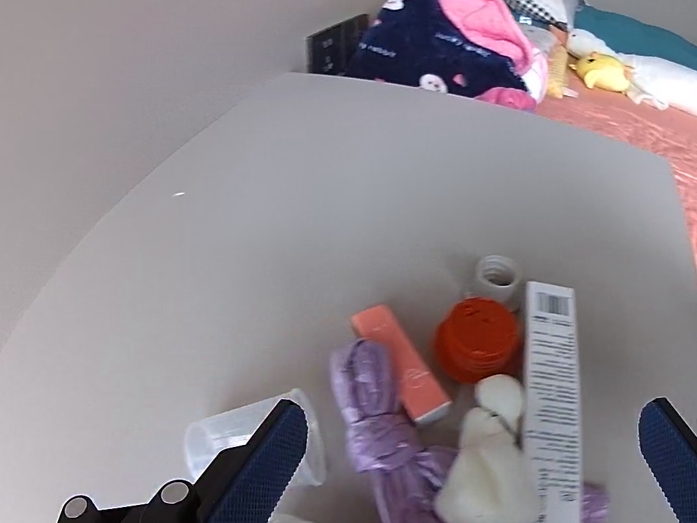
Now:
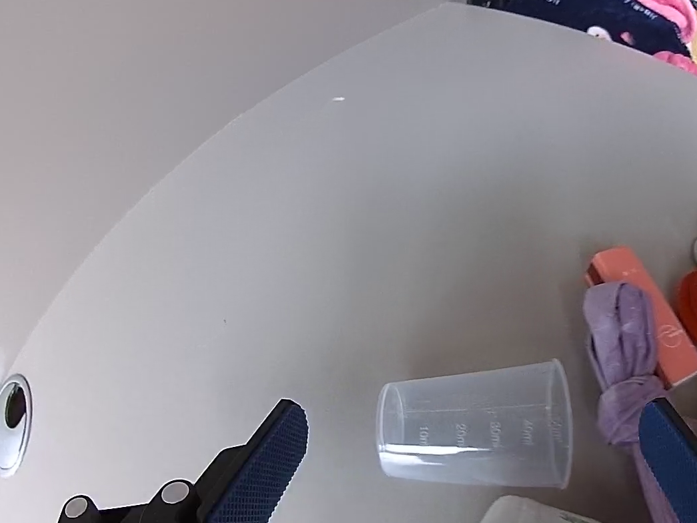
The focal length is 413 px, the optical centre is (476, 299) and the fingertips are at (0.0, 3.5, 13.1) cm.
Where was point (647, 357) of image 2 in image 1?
[381, 400]
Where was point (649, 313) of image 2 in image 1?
[387, 363]
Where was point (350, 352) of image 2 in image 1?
[179, 401]
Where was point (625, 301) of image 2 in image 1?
[360, 357]
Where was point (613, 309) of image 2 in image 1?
[348, 364]
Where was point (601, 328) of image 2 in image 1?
[337, 381]
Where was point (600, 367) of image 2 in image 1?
[345, 411]
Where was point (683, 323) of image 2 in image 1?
[432, 363]
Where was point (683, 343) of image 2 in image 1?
[426, 382]
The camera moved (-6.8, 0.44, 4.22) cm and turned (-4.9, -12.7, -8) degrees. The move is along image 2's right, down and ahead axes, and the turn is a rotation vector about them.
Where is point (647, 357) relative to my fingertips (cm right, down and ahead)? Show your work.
Same point in image 1: (381, 400)
Lens distortion: too large to triangulate
Depth by eye ~ 13.8 cm
Right of the camera ~ 6.2 cm
Down from the camera ~ 2.1 cm
Offset = (right, down, depth) - fingertips = (6.2, 2.1, 13.8) - (0.0, 3.5, 13.1) = (6.2, -1.4, 0.7) cm
Would the fingertips close on that exact spot? no
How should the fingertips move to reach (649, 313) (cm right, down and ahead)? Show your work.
Same point in image 1: (387, 363)
Lens distortion: too large to triangulate
Depth by eye ~ 14.4 cm
Right of the camera ~ 6.5 cm
Down from the camera ~ 0.5 cm
Offset = (right, down, depth) - fingertips = (6.5, 0.5, 14.4) - (0.0, 3.5, 13.1) = (6.5, -3.0, 1.3) cm
Would the fingertips close on that exact spot? no
